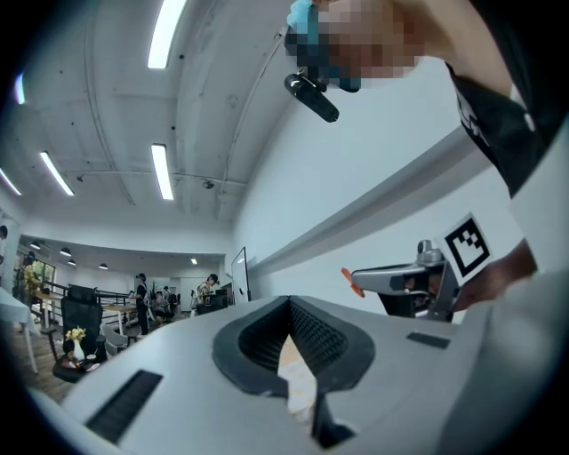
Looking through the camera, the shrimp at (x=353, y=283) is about 193 millimeters away.
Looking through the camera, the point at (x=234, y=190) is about 2594 millimeters away.
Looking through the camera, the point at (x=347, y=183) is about 678 millimeters away.
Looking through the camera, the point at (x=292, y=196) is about 1132 millimeters away.
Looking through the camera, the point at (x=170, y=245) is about 2639 millimeters away.
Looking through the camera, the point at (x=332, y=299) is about 884 millimeters away.
